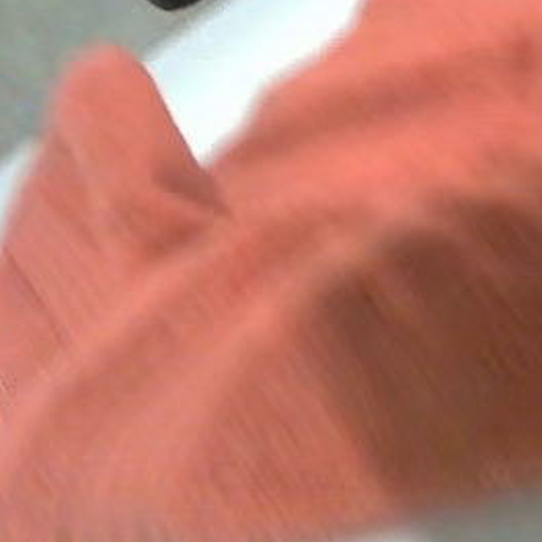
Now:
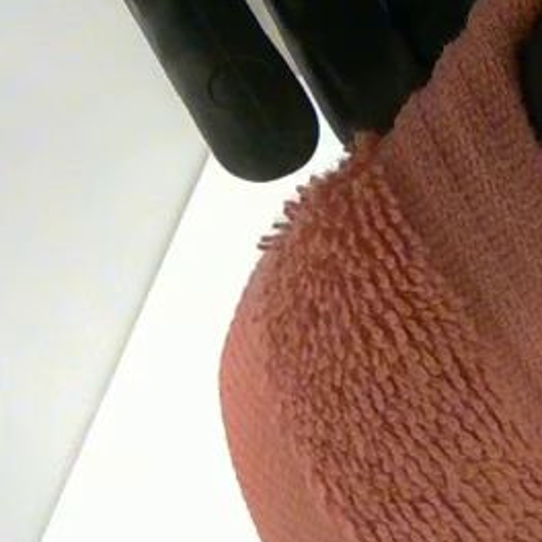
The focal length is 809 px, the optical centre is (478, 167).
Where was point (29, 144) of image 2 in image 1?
out of view
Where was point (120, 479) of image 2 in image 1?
out of view
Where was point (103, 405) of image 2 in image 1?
out of view
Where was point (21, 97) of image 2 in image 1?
out of view
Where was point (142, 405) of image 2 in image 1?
out of view
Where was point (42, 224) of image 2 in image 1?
out of view
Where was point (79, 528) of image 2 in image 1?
out of view
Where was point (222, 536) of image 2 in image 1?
out of view
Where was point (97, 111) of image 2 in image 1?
out of view
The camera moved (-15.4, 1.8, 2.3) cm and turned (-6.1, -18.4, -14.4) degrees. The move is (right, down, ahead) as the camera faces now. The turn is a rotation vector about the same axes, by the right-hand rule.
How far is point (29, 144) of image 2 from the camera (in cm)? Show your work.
Same point in image 1: out of view, so can't triangulate
Depth by eye ~ 47.5 cm
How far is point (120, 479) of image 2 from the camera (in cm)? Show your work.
Same point in image 1: out of view, so can't triangulate
Depth by eye ~ 36.6 cm
